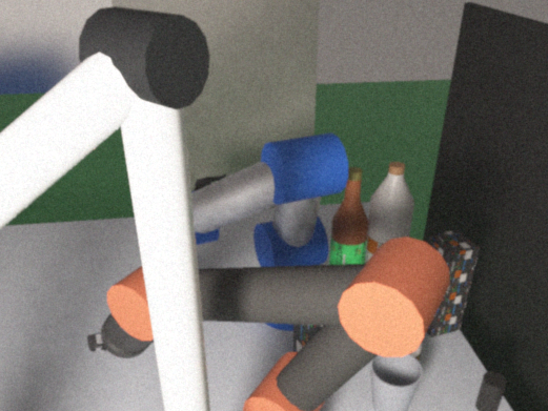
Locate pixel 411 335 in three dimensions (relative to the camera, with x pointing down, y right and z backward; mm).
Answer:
(119, 125, -453)

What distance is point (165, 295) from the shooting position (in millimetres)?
400

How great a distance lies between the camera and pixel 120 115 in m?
0.330

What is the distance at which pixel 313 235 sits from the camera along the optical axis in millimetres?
971

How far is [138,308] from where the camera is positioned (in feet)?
2.044

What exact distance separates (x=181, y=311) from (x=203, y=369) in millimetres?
79

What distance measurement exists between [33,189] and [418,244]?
35.0cm

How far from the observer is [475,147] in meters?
1.286

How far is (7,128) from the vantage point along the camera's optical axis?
32.5 centimetres

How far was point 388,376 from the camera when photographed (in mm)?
866

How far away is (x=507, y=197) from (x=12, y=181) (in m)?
1.086

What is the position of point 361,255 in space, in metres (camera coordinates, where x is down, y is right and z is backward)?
(0.107, 0.183, -1.060)

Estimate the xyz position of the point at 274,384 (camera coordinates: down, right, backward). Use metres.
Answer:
(0.225, 0.000, -0.627)

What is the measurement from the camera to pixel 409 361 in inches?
33.02

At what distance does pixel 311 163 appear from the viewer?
0.832 meters
